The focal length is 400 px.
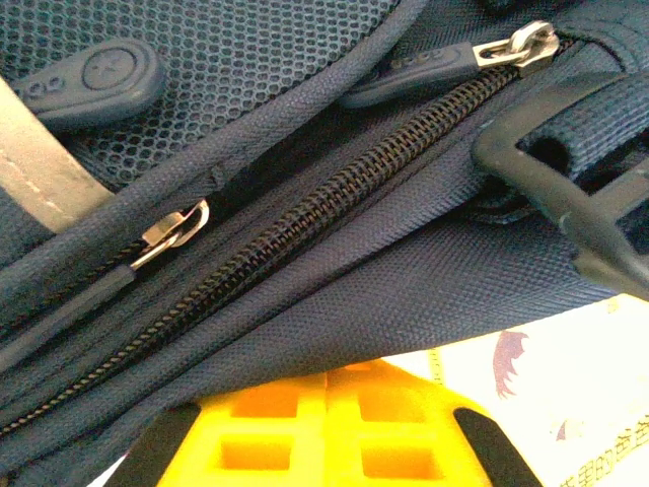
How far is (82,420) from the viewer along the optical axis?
79mm

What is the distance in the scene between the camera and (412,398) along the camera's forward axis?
6.8cm

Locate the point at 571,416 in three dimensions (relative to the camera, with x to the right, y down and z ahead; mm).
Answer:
(136, 94, 214)

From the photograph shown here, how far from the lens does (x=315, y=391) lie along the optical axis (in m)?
0.068

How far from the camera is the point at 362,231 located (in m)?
0.076

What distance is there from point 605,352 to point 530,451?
7.1cm

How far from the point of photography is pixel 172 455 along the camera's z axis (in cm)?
5.2

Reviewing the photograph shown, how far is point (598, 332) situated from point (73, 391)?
251mm

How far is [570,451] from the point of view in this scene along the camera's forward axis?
0.215 m

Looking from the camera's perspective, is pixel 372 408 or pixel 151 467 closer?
pixel 151 467

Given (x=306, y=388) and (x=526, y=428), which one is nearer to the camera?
(x=306, y=388)

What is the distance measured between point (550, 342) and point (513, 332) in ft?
0.084

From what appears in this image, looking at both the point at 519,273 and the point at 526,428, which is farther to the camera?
the point at 526,428

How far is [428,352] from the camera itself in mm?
189

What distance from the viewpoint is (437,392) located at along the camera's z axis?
0.068 meters

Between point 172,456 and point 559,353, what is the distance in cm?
21.9

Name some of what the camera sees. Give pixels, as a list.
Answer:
- zip (305, 228)

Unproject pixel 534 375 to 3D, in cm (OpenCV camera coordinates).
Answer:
(11.2, 6.9, 20.6)
